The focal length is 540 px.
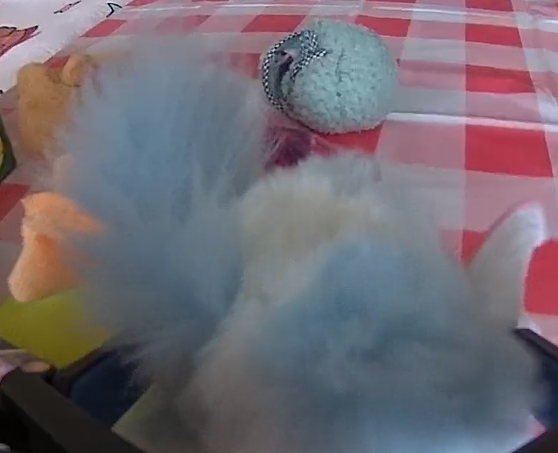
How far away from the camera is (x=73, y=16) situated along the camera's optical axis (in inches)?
35.67

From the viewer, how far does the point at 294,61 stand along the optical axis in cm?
33.5

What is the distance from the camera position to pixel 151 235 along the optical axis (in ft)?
0.371

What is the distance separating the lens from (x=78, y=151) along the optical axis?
0.126m

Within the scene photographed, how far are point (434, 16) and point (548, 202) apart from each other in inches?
12.03

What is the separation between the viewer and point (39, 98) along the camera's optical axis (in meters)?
0.302

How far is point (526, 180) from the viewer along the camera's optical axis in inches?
11.07

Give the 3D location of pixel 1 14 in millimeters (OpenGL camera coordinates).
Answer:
(-639, 468, -1036)

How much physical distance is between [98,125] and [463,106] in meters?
0.289

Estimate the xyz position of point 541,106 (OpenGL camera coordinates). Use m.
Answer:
(0.184, 0.085, -0.343)

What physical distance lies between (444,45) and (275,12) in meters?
0.193

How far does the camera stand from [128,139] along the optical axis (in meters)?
0.120

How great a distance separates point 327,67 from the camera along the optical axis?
0.316 m

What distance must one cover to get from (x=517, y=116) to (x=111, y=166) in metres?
0.298

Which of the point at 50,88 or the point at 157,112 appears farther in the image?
the point at 50,88

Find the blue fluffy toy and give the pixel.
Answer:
[333,317]

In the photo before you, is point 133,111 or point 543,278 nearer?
point 133,111

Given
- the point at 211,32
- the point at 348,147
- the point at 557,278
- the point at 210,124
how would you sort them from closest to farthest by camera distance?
the point at 210,124 → the point at 557,278 → the point at 348,147 → the point at 211,32
